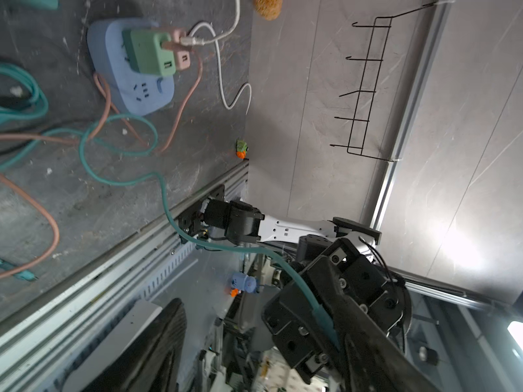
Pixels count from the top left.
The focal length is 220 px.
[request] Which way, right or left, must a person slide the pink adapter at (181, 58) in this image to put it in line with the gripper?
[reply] Right.
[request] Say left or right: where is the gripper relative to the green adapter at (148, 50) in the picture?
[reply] Right.
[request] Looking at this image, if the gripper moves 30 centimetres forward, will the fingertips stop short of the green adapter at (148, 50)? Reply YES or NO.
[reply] NO.
